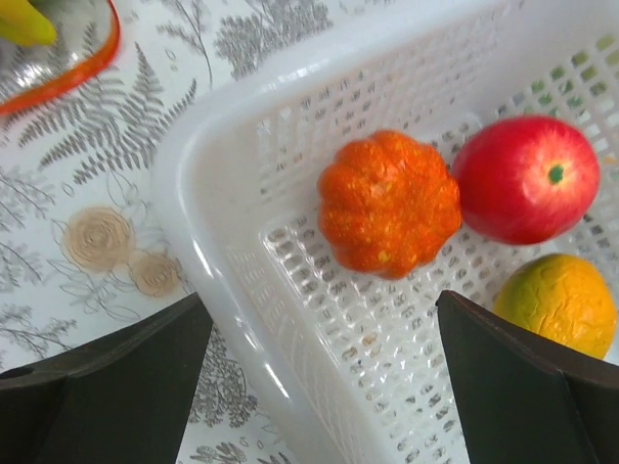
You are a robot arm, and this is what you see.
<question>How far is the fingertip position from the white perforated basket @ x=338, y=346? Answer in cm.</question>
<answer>12.5 centimeters.</answer>
